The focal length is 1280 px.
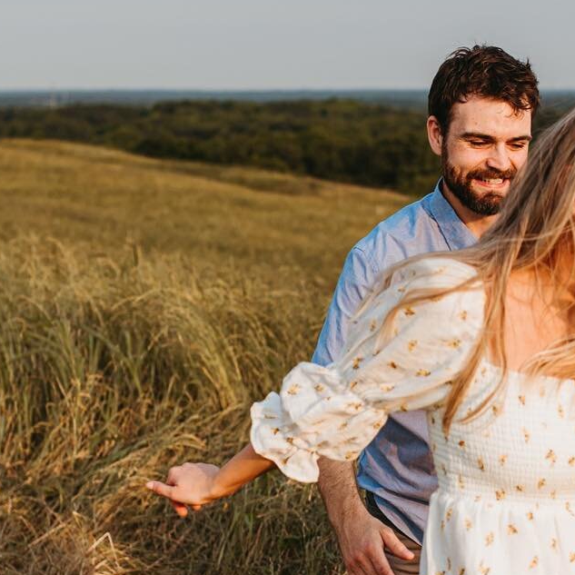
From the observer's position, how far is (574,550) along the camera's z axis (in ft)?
5.86

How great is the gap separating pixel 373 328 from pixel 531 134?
1185mm

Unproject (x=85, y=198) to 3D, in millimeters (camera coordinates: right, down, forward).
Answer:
(-3340, -1472, 21924)

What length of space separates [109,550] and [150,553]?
16cm

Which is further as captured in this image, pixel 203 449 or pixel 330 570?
pixel 203 449

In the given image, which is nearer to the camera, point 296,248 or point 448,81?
point 448,81

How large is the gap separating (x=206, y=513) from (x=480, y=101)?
1.82 metres

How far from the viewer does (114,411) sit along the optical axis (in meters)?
4.83

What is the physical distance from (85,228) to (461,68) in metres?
13.9

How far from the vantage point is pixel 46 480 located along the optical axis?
4416mm

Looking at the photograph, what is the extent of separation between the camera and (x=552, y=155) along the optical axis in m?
1.87

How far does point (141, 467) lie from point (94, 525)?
0.39 meters

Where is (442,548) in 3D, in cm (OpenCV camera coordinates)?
(23, 38, 185)

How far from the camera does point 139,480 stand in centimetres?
425

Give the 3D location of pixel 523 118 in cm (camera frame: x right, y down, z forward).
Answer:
(52, -38, 284)

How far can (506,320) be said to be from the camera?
1.88m

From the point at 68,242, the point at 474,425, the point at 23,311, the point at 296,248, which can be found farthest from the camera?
the point at 296,248

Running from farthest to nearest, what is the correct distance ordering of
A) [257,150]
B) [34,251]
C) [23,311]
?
[257,150] > [34,251] > [23,311]

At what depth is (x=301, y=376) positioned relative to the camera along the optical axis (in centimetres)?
200

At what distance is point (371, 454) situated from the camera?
2925mm

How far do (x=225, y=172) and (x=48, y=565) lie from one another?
28327mm

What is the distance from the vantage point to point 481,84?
111 inches

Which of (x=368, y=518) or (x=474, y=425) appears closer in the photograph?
(x=474, y=425)
